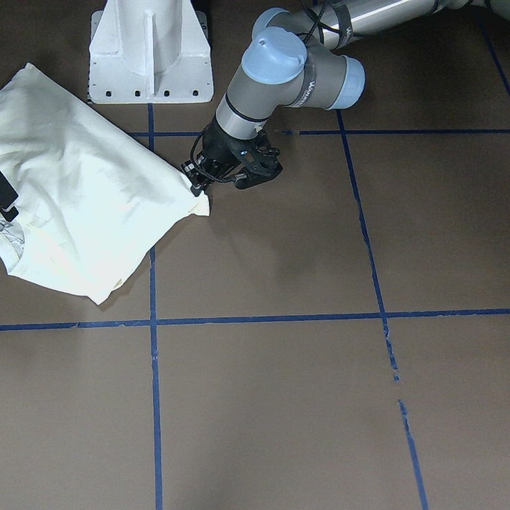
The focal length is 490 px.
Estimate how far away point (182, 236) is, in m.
0.90
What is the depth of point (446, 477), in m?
0.75
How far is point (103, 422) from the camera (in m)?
0.76
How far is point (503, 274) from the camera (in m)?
0.90
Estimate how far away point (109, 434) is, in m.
0.76
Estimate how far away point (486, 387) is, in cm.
81.1
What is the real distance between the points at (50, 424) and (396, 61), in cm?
105.3
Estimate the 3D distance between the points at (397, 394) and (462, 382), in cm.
11.6
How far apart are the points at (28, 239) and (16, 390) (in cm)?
26.4
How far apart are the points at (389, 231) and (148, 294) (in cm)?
47.2
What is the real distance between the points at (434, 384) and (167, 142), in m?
0.66
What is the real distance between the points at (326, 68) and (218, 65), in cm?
43.6
